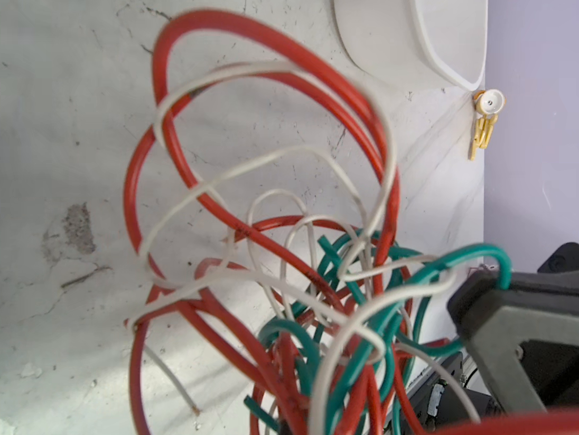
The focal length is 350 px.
depth of the spot at pixel (40,340)
Report lengths in mm.
131 mm

I'd like the distance from the camera to the spot at pixel (206,133). Report lengths in mm.
181 mm

Which is nearest the camera out of the spot at pixel (29,44) and the spot at pixel (466,199)?
The spot at pixel (29,44)

depth of the spot at pixel (535,73)
Report lengths in mm.
572 mm

Could you estimate how far the spot at pixel (107,16) is from the camera in mm?
149 mm

what is distance between the spot at pixel (64,11) and the spot at pixel (40,340)
Report lengths in mm.
110 mm

